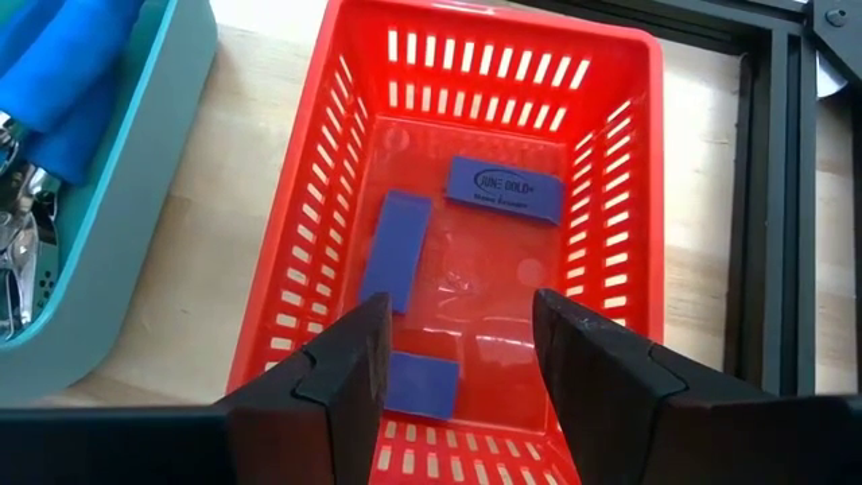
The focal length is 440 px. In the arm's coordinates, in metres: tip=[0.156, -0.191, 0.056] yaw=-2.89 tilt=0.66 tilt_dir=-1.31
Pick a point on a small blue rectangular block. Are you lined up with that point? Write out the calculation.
Small blue rectangular block: at (423, 376)
Spot straight below the gripper: (456, 339)
Gap right in the picture ~ -0.013 m
Gap up in the picture ~ -0.014 m
Picture right, in the arm's axes = (cos(yaw), sin(yaw)) = (cos(-2.89), sin(-2.89)) = (-0.969, -0.249)
Picture up, in the arm's axes = (-sin(yaw), cos(yaw)) = (0.249, -0.969)
Move = gap right * picture right + gap up * picture up = -0.013 * (-0.969, -0.249) + (-0.014) * (0.249, -0.969) = (0.009, 0.017) m
Goal = tip + move = (0.156, -0.191) + (0.009, 0.017) = (0.165, -0.174) m
Distance to move = sqrt(0.009**2 + 0.017**2) = 0.019 m
Lined up (within 0.02 m)? 0.019 < 0.02, so yes
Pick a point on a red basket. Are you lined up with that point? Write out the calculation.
Red basket: at (447, 80)
Spot straight below the gripper: (456, 339)
Gap right in the picture ~ -0.003 m
Gap up in the picture ~ 0.099 m
Picture right, in the arm's axes = (cos(yaw), sin(yaw)) = (cos(-2.89), sin(-2.89)) = (-0.969, -0.249)
Picture up, in the arm's axes = (-sin(yaw), cos(yaw)) = (0.249, -0.969)
Move = gap right * picture right + gap up * picture up = -0.003 * (-0.969, -0.249) + 0.099 * (0.249, -0.969) = (0.028, -0.095) m
Goal = tip + move = (0.156, -0.191) + (0.028, -0.095) = (0.184, -0.286) m
Distance to move = sqrt(0.028**2 + (-0.095)**2) = 0.099 m
Lined up (within 0.02 m)? 0.099 >= 0.02, so no
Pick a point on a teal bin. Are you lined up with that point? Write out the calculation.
Teal bin: at (109, 209)
Spot straight below the gripper: (456, 339)
Gap right in the picture ~ -0.111 m
Gap up in the picture ~ 0.035 m
Picture right, in the arm's axes = (cos(yaw), sin(yaw)) = (cos(-2.89), sin(-2.89)) = (-0.969, -0.249)
Picture up, in the arm's axes = (-sin(yaw), cos(yaw)) = (0.249, -0.969)
Move = gap right * picture right + gap up * picture up = -0.111 * (-0.969, -0.249) + 0.035 * (0.249, -0.969) = (0.116, -0.006) m
Goal = tip + move = (0.156, -0.191) + (0.116, -0.006) = (0.272, -0.197) m
Distance to move = sqrt(0.116**2 + (-0.006)**2) = 0.116 m
Lined up (within 0.02 m)? 0.116 >= 0.02, so no
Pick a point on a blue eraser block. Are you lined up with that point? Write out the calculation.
Blue eraser block: at (521, 193)
Spot straight below the gripper: (456, 339)
Gap right in the picture ~ 0.028 m
Gap up in the picture ~ 0.060 m
Picture right, in the arm's axes = (cos(yaw), sin(yaw)) = (cos(-2.89), sin(-2.89)) = (-0.969, -0.249)
Picture up, in the arm's axes = (-sin(yaw), cos(yaw)) = (0.249, -0.969)
Move = gap right * picture right + gap up * picture up = 0.028 * (-0.969, -0.249) + 0.060 * (0.249, -0.969) = (-0.012, -0.065) m
Goal = tip + move = (0.156, -0.191) + (-0.012, -0.065) = (0.144, -0.256) m
Distance to move = sqrt((-0.012)**2 + (-0.065)**2) = 0.066 m
Lined up (within 0.02 m)? 0.066 >= 0.02, so no
